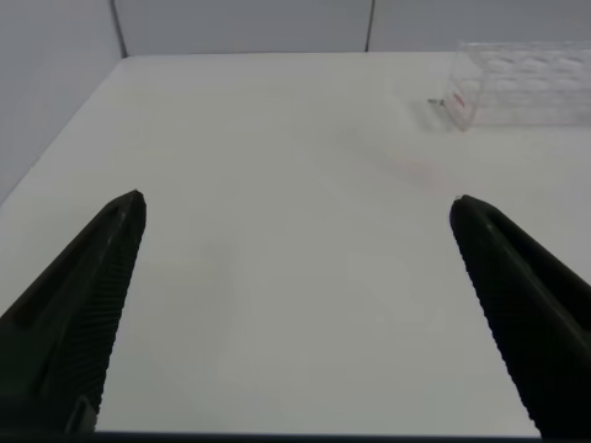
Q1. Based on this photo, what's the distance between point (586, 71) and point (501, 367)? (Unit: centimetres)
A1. 38cm

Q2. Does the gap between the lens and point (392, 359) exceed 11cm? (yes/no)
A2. yes

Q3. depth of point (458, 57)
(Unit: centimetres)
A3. 56cm

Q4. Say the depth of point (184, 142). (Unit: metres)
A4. 0.43m

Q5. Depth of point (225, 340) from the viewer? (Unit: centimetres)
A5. 26cm

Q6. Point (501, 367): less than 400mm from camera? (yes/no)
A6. yes

